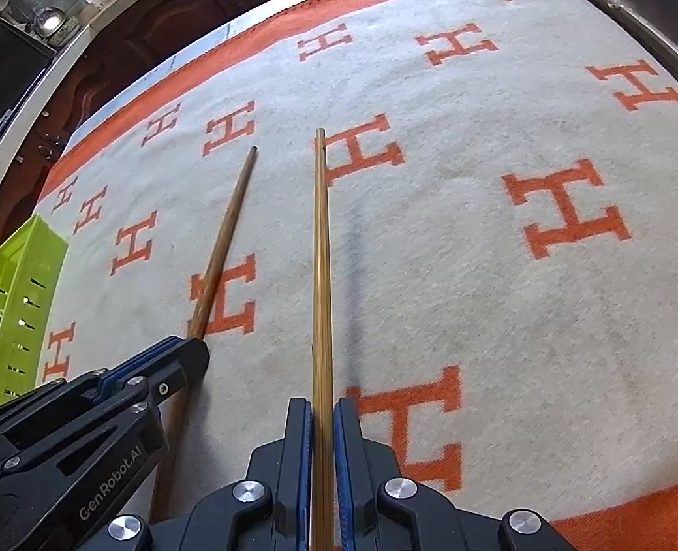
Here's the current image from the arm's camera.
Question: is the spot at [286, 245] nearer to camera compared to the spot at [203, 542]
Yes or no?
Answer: No.

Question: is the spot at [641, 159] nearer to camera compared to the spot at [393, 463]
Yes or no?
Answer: No.

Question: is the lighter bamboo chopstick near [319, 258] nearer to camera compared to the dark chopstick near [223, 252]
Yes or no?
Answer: Yes.

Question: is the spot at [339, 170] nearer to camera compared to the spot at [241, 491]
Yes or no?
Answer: No.

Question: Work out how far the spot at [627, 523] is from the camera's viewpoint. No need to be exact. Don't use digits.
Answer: Nine centimetres.

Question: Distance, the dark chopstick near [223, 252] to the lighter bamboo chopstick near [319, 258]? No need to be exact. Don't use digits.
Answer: Eight centimetres.

